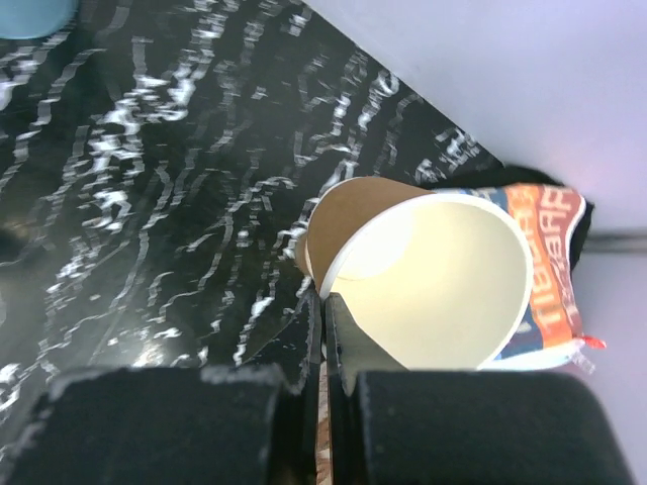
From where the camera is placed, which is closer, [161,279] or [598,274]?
[161,279]

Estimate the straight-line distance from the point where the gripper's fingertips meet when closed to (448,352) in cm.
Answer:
6.6

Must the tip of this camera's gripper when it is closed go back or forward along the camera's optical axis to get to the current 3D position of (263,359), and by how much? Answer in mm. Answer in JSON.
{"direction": "back", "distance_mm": 65}

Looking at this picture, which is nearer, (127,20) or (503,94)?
(127,20)

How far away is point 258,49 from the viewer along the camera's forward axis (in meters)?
0.458

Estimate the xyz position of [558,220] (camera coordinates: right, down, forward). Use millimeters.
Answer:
(338, -38, 574)

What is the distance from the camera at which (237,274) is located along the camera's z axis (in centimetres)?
44.8

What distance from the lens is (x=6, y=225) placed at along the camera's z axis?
371 millimetres

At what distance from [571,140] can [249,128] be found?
390 millimetres

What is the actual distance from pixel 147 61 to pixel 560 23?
406mm

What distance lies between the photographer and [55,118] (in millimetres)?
385

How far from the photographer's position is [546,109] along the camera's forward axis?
0.453 meters

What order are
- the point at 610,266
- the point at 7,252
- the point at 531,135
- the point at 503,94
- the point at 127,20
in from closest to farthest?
1. the point at 7,252
2. the point at 127,20
3. the point at 503,94
4. the point at 531,135
5. the point at 610,266

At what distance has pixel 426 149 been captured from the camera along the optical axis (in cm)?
53.9

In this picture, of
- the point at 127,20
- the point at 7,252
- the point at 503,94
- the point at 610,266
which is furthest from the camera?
the point at 610,266

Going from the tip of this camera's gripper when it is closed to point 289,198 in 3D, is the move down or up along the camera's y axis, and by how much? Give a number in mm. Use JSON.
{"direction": "up", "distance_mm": 77}

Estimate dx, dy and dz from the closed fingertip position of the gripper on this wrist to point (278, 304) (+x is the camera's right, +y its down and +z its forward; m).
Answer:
(-0.056, 0.048, 0.315)

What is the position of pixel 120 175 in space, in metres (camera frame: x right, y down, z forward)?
(-0.213, -0.074, 0.406)

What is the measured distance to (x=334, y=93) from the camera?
49.1cm

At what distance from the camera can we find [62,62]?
1.271 feet

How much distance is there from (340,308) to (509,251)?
83 mm

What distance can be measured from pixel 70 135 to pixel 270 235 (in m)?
0.225

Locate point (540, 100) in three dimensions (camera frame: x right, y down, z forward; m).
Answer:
(0.242, -0.167, 0.446)

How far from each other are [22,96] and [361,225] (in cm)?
41.4

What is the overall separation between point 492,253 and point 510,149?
17.56 inches

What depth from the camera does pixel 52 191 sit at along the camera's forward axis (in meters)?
0.384

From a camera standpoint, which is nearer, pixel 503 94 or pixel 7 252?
pixel 7 252
